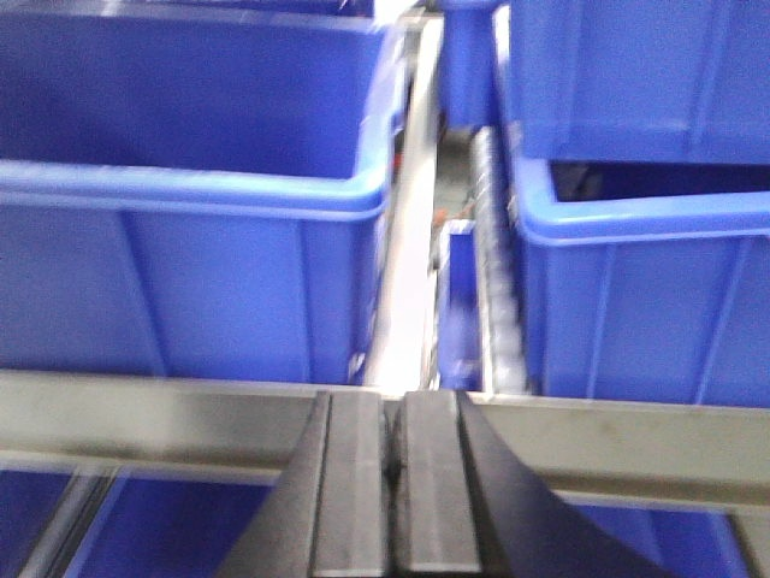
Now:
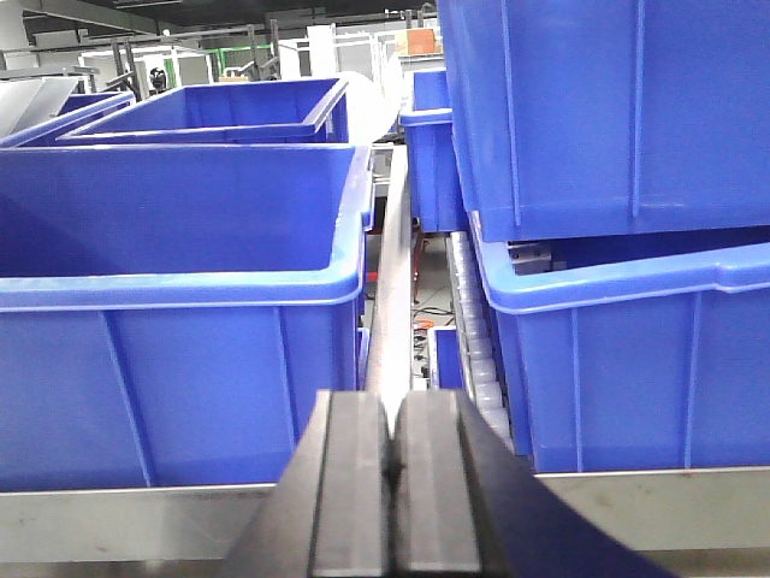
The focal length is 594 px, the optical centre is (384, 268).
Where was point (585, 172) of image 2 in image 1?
[645, 90]
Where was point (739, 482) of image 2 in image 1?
[748, 421]
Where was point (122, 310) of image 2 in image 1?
[136, 210]
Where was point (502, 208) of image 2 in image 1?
[549, 124]
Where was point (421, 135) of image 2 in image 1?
[459, 21]
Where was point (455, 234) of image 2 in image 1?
[484, 129]
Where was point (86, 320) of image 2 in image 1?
[97, 216]
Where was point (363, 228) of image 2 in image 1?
[393, 131]
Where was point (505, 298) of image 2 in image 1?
[540, 225]
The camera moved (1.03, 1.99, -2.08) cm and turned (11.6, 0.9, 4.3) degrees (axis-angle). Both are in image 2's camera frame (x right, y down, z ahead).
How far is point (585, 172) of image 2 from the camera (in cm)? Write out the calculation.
Same point in image 1: (645, 90)
Lens distortion: small
Corrected for the turn = (645, 90) rotated by (-11.6, -0.9, -4.3) degrees = (614, 198)
Parallax in x = 614 - 585 = 29 px
Pixels from centre = 614 - 384 = 230 px
Depth = (focal length * move right - pixels from centre * move ahead) / parallax = (594 * 1.03 - 230 * (-2.08)) / 29 = (611.82 - (-478.4)) / 29 = 1090.22 / 29 = 37.6 cm
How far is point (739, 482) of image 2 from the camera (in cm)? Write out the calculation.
Same point in image 1: (748, 421)
Lens distortion: small
Corrected for the turn = (748, 421) rotated by (-11.6, -0.9, -4.3) degrees = (777, 526)
Parallax in y = 526 - 482 = 44 px
Pixels from centre = 526 - 268 = 258 px
Depth = (focal length * move down - pixels from centre * move ahead) / parallax = (594 * 1.99 - 258 * (-2.08)) / 44 = (1182.06 - (-536.64)) / 44 = 1718.7 / 44 = 39.1 cm
